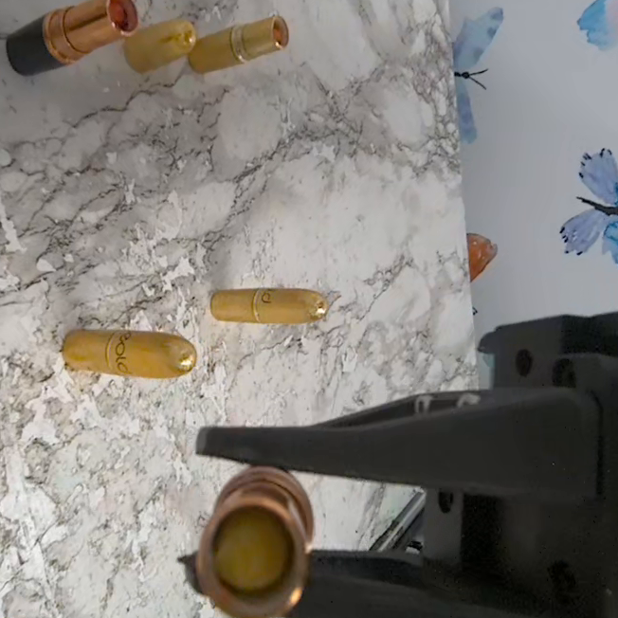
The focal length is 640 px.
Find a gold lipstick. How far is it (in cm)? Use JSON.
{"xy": [251, 41], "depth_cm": 33.7}
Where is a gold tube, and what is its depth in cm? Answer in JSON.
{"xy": [112, 353], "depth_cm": 27.3}
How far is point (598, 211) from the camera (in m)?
0.701
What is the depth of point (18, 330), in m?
0.278
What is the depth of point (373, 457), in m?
0.128
